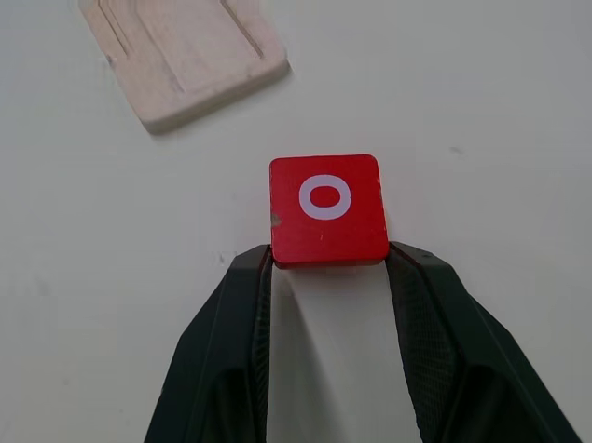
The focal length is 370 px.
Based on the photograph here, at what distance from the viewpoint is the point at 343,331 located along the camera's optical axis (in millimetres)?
106

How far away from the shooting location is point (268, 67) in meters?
0.143

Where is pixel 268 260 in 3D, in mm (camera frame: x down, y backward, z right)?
(10, -91, -7)

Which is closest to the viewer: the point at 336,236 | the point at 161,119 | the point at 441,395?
the point at 441,395

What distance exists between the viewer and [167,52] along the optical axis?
0.145 metres

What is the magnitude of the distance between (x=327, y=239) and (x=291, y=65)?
0.084 meters

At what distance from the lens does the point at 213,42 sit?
0.482ft

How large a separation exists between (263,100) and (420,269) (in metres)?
0.093

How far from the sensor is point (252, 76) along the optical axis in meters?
0.142

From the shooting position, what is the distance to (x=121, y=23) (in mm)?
152

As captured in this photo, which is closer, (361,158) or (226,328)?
(226,328)

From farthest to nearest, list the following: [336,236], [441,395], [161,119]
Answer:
[161,119] > [336,236] > [441,395]

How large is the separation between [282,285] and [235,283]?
0.126 feet

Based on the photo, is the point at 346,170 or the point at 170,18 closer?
the point at 346,170

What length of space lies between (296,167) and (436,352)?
59 millimetres

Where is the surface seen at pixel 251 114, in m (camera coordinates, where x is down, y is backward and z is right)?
(-0.041, -0.139, -0.017)

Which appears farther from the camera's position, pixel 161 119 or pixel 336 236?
pixel 161 119

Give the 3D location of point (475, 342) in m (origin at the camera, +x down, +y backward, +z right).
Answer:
(0.020, -0.062, 0.030)

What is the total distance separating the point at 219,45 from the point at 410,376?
0.136 meters

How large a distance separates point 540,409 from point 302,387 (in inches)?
2.36

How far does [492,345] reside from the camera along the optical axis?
0.203 feet

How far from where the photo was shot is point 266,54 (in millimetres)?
145

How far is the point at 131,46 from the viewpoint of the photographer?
14.7 centimetres
